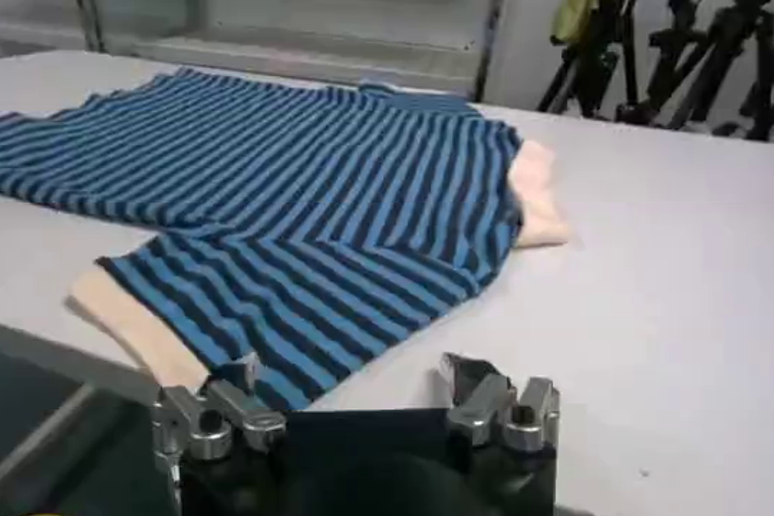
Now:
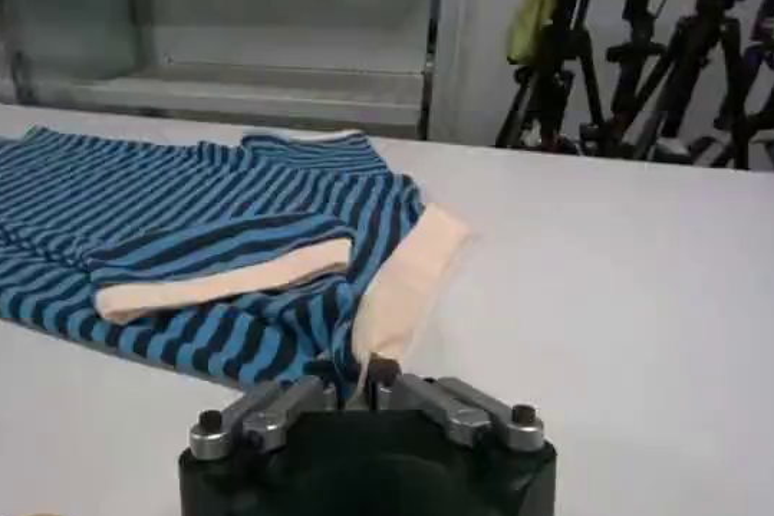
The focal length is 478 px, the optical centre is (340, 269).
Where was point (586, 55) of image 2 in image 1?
[628, 40]
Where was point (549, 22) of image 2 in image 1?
[596, 6]
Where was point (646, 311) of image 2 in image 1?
[710, 232]
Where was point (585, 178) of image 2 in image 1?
[644, 143]
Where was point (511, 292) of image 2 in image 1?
[607, 216]
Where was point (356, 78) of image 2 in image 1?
[405, 49]
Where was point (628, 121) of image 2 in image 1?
[660, 104]
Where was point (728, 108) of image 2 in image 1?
[755, 96]
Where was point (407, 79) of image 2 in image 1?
[453, 54]
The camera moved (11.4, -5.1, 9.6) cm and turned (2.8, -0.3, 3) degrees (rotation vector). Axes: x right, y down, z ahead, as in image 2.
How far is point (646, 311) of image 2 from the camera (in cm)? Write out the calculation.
Match in image 1: (710, 232)
Lens distortion: small
Without the rotation = (710, 232) rotated by (-2.8, 0.3, -3) degrees = (711, 236)
Shift in y = 236 - 311 = -75 px
Pixels from centre = 236 - 269 = -33 px
Depth = (focal length * move down - pixels from centre * move ahead) / shift = (478 * (-5.1) - (-33) * 9.6) / (-75) = (-2437.8 - (-316.8)) / (-75) = -2121 / (-75) = 28.3 cm
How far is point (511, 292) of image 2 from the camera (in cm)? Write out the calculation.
Match in image 1: (607, 216)
Lens distortion: small
Without the rotation = (607, 216) rotated by (-2.8, 0.3, -3) degrees = (606, 225)
Shift in x = 606 - 511 = 95 px
Pixels from centre = 606 - 340 = 266 px
Depth = (focal length * move right - pixels from centre * move ahead) / shift = (478 * 11.4 - 266 * 9.6) / 95 = (5449.2 - 2553.6) / 95 = 2895.6 / 95 = 30.5 cm
